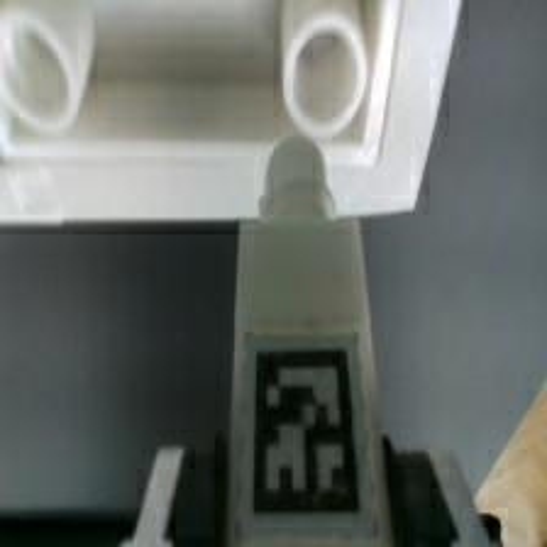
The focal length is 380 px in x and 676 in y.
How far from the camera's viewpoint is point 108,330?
279 mm

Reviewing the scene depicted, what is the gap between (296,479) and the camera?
2.88 inches

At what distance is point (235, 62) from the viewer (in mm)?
176

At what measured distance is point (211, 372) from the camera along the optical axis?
0.304 m

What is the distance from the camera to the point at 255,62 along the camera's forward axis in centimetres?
17.6

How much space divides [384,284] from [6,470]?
38.1cm

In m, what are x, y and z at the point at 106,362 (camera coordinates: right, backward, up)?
(-0.131, -0.297, -0.040)

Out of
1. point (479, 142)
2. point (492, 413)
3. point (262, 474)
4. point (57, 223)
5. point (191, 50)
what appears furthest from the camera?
point (492, 413)

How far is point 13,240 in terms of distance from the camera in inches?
9.25

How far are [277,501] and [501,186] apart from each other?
20.0 cm

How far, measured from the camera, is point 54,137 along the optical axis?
0.163m

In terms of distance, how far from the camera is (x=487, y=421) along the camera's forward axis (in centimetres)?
34.0

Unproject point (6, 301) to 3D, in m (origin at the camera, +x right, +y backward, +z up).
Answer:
(-0.184, -0.262, -0.012)

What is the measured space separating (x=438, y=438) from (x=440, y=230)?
163 millimetres

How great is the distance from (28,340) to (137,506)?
190 mm

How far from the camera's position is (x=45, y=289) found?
0.842 ft

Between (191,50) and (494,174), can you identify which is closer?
(191,50)

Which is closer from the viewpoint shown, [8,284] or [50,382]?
[8,284]

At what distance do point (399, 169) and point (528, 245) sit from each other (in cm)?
12.2

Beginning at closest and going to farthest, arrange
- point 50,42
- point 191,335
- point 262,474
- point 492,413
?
point 262,474 → point 50,42 → point 191,335 → point 492,413

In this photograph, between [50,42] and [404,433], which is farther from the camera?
[404,433]

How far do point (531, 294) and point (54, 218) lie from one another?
28.7 centimetres

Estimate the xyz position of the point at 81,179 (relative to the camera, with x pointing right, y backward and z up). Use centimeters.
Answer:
(-8.7, -17.2, 2.2)
